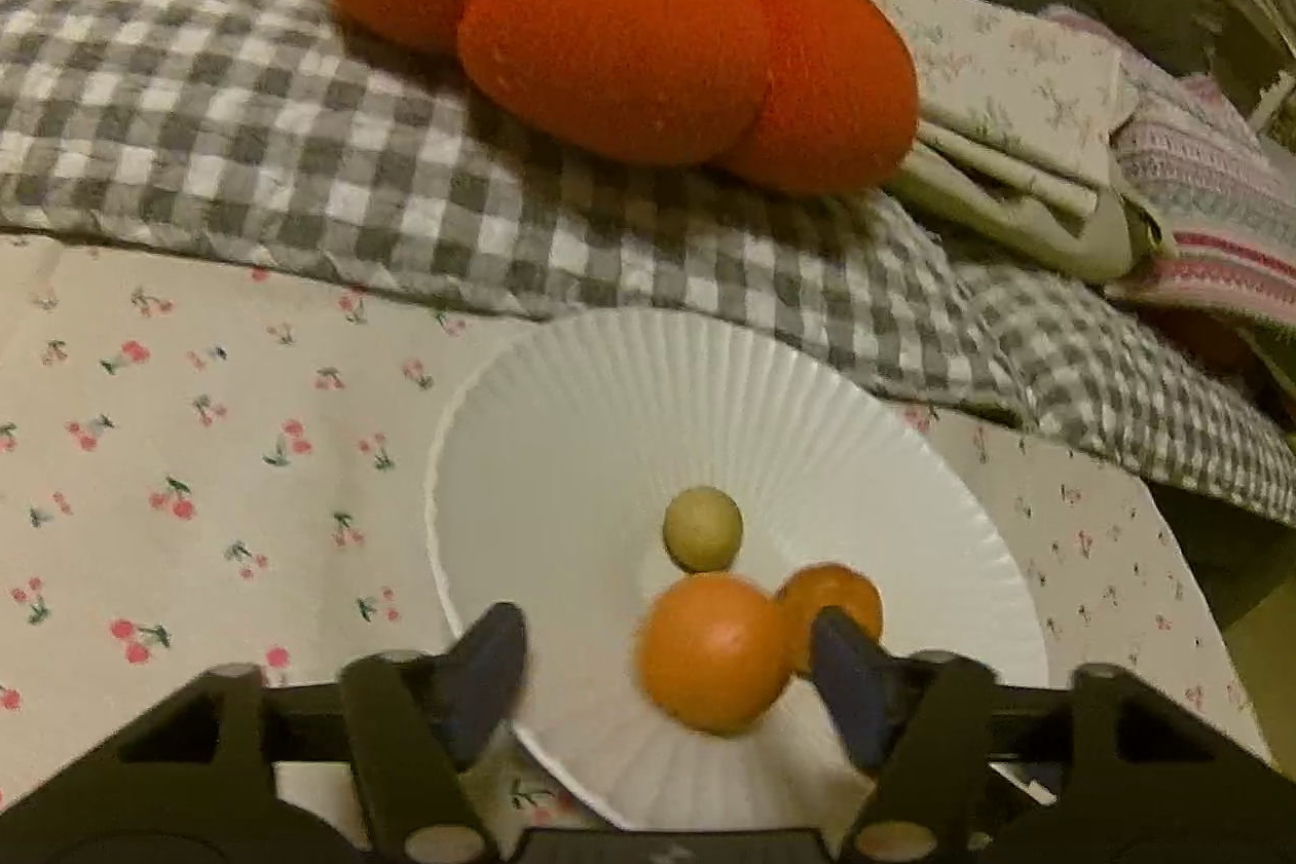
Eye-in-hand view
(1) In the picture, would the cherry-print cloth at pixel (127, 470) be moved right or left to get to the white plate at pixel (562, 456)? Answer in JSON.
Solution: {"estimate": "right"}
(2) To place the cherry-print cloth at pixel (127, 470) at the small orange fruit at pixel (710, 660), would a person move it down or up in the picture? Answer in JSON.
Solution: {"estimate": "down"}
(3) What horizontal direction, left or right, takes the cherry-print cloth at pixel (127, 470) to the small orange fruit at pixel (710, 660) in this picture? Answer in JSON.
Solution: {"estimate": "right"}
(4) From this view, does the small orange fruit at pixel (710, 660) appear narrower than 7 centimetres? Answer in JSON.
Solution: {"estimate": true}
